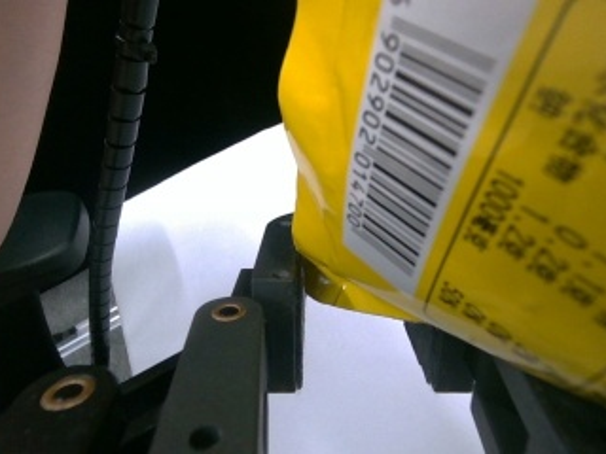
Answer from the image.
The camera sees pixel x=35, y=277 at a depth of 9.8 in.
From where the picture was taken, pixel x=417, y=417 is about 7.7 in away.
Measured from the camera, pixel x=250, y=350 is 2.6 in away.
The distance of pixel x=23, y=205 from pixel x=250, y=350 is about 11.7 in.
From the camera's viewpoint, the closer of pixel x=508, y=422 and pixel x=305, y=436 is pixel x=508, y=422.
The distance from the camera to pixel x=23, y=205 is 11.6 in.
Pixel x=14, y=309 sits 11.3 in from the camera.
